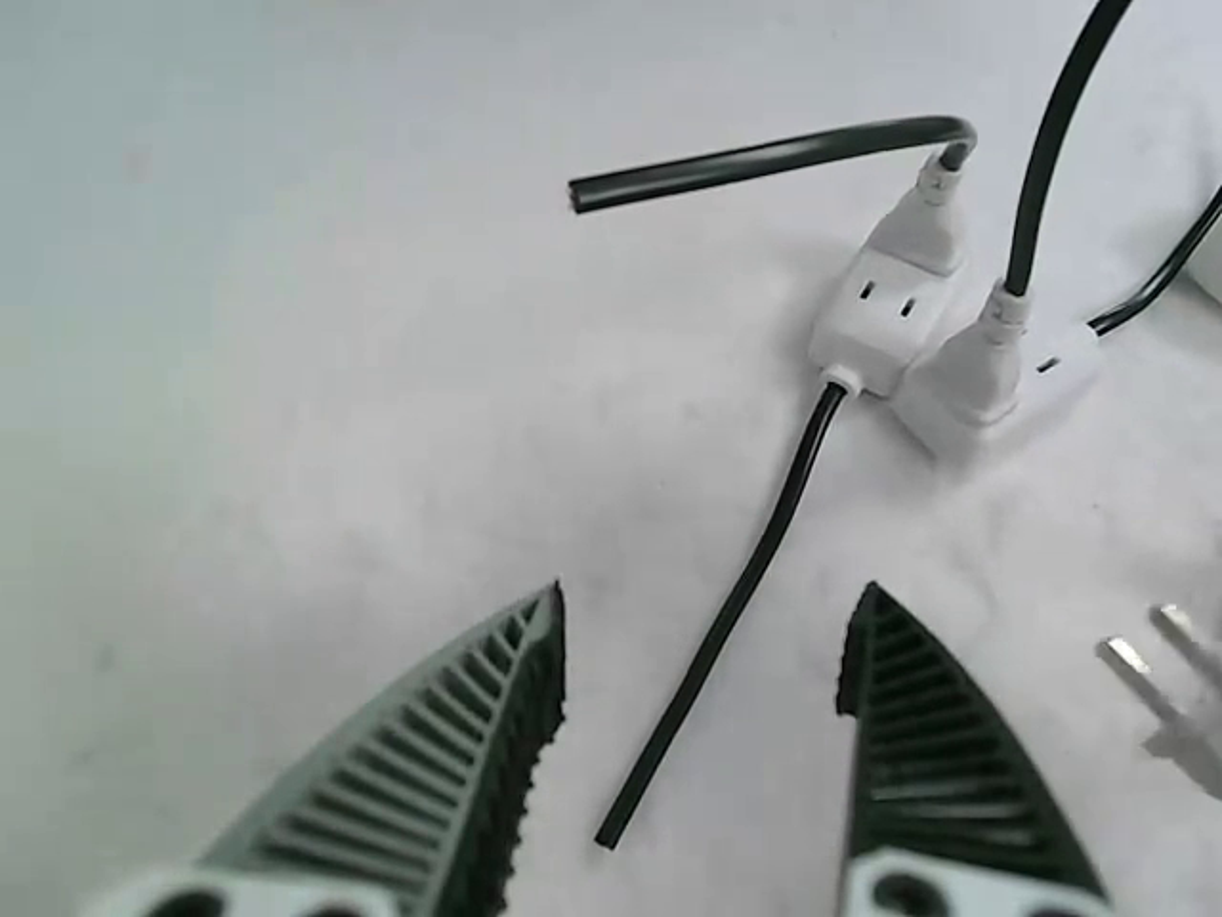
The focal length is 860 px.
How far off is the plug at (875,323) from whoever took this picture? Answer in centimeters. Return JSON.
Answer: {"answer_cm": 24.5}
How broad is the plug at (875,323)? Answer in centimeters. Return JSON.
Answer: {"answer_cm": 3.0}
